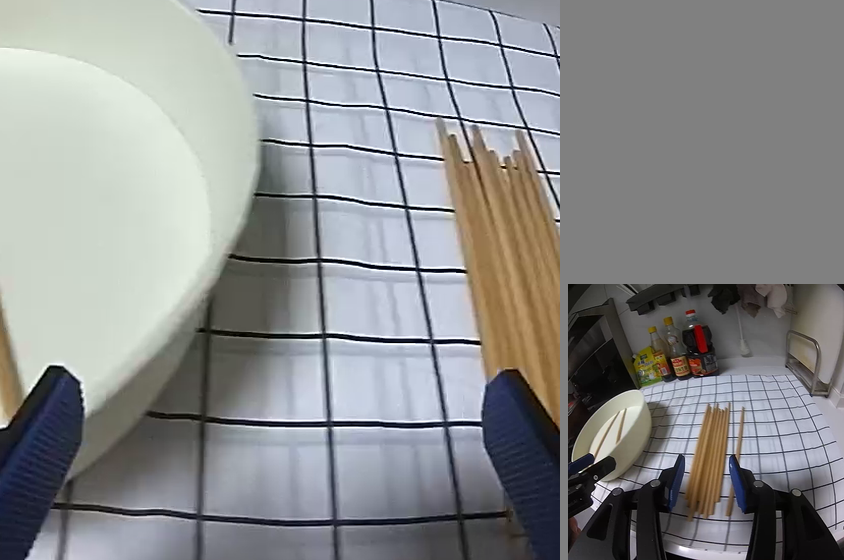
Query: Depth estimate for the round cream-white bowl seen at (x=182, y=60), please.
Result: 25.9cm
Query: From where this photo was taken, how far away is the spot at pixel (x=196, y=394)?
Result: 23.0cm
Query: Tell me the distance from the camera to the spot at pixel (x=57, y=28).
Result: 29.2cm
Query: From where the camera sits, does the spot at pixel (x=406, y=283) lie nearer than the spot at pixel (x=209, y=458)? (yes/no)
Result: No
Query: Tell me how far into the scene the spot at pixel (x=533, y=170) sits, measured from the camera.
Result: 32.8cm
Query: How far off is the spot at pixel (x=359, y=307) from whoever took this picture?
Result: 26.4cm
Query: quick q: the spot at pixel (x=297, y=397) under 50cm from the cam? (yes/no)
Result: Yes
